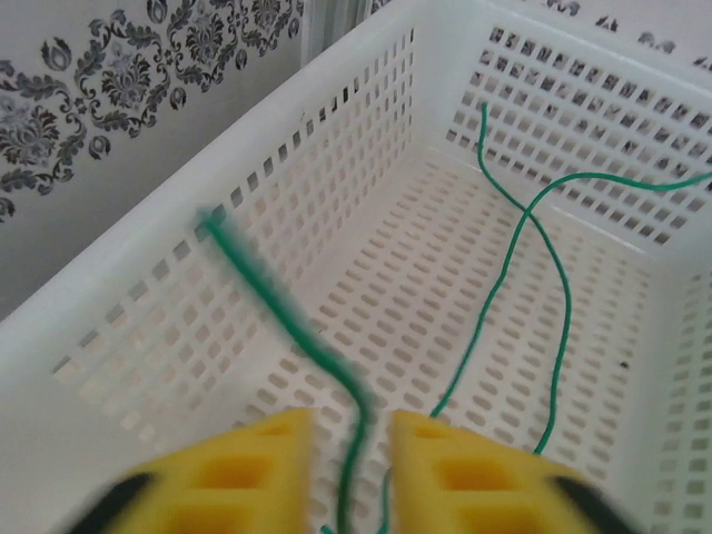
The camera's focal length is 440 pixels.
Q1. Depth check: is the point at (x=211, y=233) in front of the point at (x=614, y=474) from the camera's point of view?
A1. yes

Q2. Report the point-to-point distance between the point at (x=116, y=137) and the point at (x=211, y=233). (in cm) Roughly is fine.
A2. approx. 13 cm

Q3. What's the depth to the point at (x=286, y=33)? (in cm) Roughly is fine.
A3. approx. 33 cm

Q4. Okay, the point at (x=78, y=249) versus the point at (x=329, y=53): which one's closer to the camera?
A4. the point at (x=329, y=53)

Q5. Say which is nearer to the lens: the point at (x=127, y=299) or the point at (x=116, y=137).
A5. the point at (x=127, y=299)

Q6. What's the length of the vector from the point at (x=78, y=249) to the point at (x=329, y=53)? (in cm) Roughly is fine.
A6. approx. 19 cm

